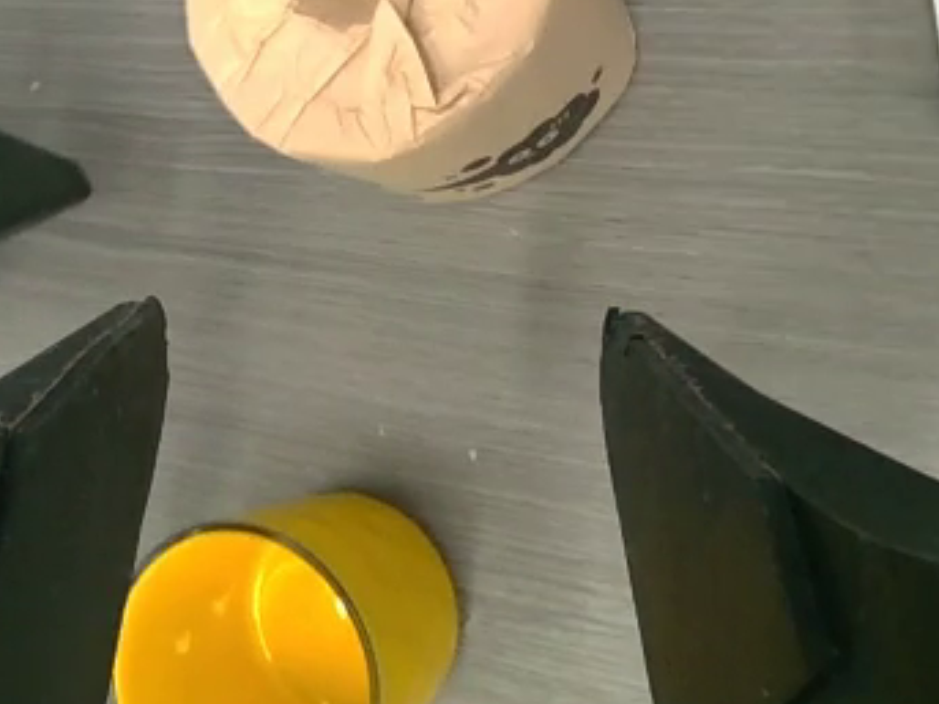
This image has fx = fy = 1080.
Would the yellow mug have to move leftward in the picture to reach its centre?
no
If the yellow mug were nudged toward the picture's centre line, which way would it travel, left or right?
right
